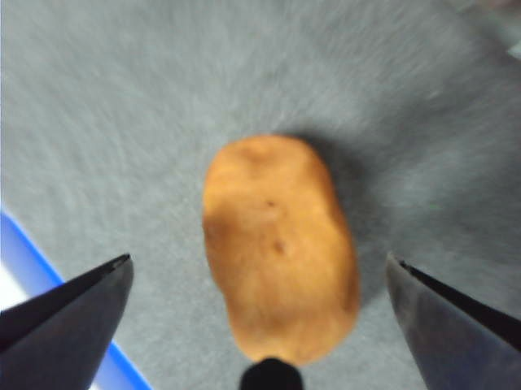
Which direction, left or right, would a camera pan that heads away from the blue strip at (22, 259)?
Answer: Right.
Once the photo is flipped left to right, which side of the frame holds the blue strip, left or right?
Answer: Right.
